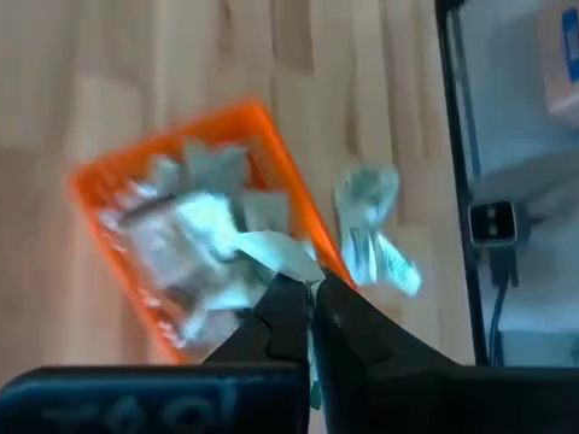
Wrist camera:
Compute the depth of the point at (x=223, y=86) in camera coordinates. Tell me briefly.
From the viewpoint of this photo, the point at (x=223, y=86) is 0.278 m away.
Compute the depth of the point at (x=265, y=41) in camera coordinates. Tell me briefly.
From the viewpoint of this photo, the point at (x=265, y=41) is 0.306 m away.
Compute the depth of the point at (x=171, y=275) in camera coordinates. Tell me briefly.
From the viewpoint of this photo, the point at (x=171, y=275) is 0.197 m away.
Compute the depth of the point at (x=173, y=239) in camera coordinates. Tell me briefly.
From the viewpoint of this photo, the point at (x=173, y=239) is 0.193 m away.
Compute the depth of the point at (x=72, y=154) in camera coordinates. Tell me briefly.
From the viewpoint of this photo, the point at (x=72, y=154) is 0.215 m away.
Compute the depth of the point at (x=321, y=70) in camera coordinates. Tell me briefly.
From the viewpoint of this photo, the point at (x=321, y=70) is 0.334 m away.
